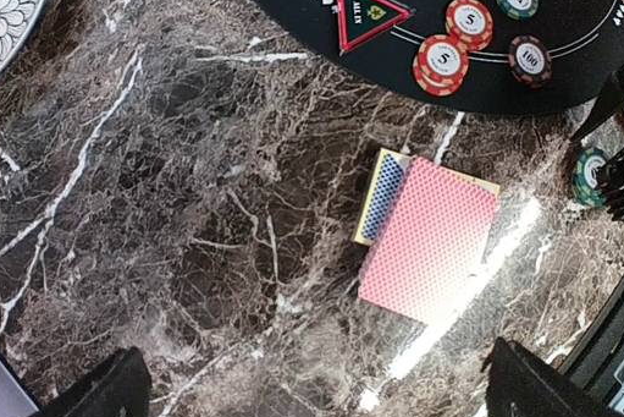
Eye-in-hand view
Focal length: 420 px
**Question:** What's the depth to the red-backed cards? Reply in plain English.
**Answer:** It's 0.252 metres away.

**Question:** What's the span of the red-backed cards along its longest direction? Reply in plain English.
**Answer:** Roughly 0.098 metres.

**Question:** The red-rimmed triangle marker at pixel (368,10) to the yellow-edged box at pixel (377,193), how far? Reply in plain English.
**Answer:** That's roughly 0.140 metres.

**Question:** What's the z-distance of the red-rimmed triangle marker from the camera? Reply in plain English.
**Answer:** The red-rimmed triangle marker sits about 0.307 metres away.

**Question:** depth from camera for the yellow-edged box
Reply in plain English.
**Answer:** Roughly 0.272 metres.

